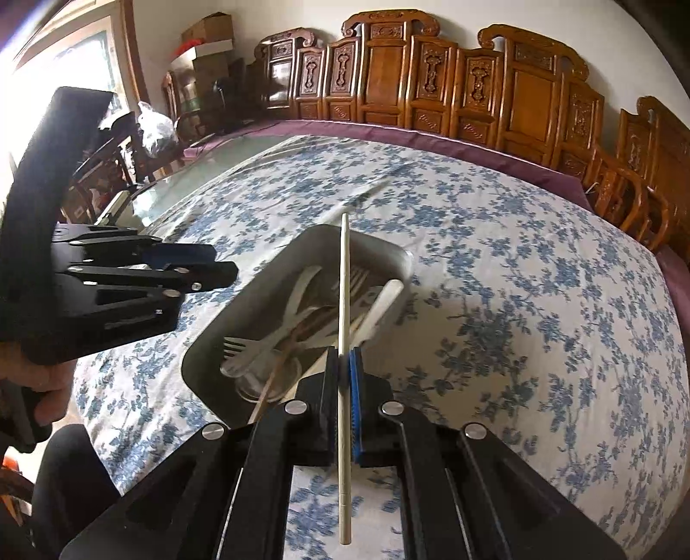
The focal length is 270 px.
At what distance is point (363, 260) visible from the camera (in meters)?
0.284

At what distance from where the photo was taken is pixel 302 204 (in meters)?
0.414

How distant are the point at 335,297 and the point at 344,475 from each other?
7.63 inches

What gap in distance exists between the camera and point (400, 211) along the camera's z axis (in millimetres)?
382

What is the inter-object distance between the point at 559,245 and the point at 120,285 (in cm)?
51.0

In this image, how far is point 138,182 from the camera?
1.041m

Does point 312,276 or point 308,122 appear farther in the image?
point 308,122

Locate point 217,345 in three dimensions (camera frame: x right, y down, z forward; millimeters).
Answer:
(-107, 46, 204)

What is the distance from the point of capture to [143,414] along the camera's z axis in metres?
0.196

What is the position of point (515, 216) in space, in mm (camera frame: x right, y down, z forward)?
(289, -125, 367)

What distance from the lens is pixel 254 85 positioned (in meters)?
1.352

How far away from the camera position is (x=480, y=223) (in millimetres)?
356

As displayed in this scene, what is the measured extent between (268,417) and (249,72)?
2100 millimetres

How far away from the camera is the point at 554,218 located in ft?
1.208

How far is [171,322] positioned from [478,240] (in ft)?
1.186

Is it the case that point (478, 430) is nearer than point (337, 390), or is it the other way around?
point (478, 430)

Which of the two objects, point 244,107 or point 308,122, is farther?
point 244,107

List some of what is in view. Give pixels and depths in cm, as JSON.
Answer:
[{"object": "pale chopstick", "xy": [344, 302], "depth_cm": 14.6}, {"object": "grey metal tray", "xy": [259, 293], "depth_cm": 24.4}]
